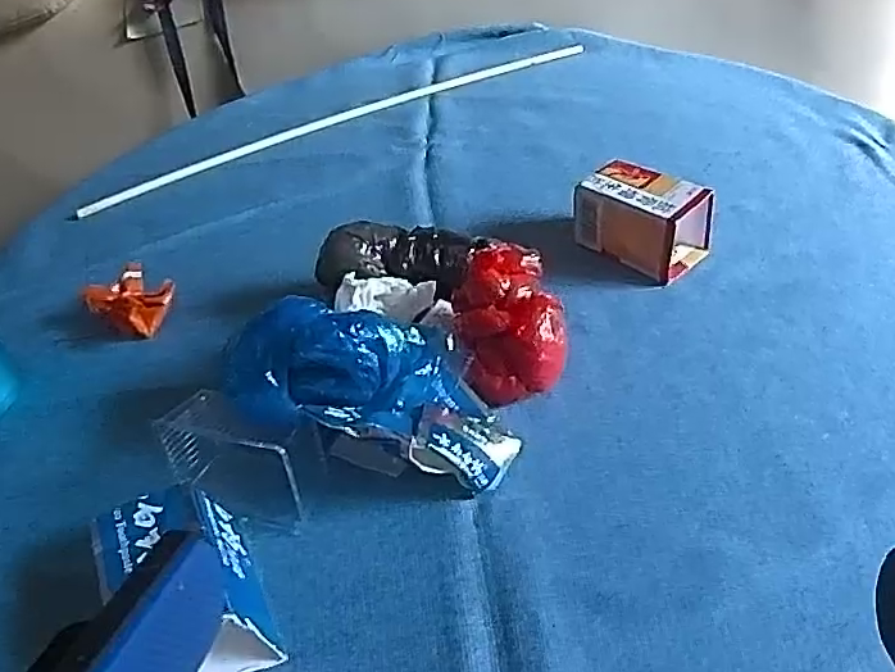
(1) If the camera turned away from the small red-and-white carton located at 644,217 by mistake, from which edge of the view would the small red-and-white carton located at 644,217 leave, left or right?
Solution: right
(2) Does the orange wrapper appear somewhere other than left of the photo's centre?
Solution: no
